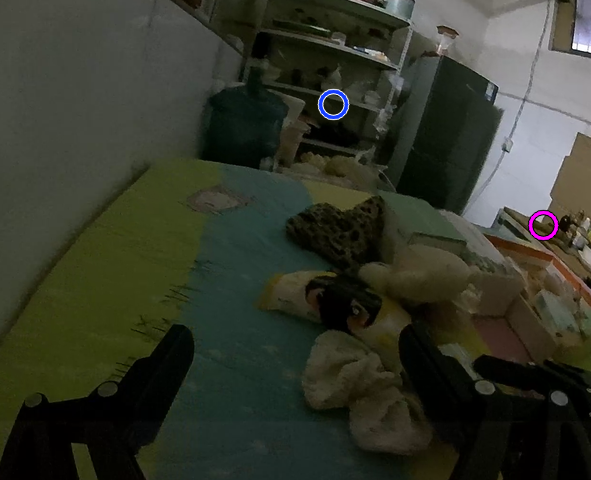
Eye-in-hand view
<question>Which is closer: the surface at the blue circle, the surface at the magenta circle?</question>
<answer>the surface at the magenta circle</answer>
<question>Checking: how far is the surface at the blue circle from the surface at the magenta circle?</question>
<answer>approximately 63.9 in</answer>
